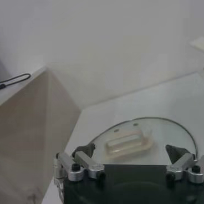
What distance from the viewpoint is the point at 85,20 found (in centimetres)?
59.3

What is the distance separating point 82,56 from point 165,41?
0.942 ft

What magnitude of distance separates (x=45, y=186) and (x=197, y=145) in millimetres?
886

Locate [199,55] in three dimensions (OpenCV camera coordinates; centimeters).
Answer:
(33.3, -16.0, 58.4)

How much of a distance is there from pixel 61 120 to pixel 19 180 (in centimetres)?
46.6

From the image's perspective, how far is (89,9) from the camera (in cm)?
57.7

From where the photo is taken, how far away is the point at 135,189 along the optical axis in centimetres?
13.0

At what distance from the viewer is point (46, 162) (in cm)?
90.8

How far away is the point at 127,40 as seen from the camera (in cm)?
60.0

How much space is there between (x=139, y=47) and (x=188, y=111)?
0.911ft

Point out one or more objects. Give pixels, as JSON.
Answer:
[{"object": "lid", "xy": [154, 135]}]

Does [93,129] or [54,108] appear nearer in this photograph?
[93,129]

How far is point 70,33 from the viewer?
619 mm

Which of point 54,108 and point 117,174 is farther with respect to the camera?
point 54,108

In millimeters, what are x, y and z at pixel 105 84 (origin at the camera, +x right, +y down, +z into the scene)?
(13, -67, 682)

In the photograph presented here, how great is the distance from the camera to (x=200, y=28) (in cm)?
54.6

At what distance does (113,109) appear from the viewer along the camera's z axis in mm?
623

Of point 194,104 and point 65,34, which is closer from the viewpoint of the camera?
point 194,104
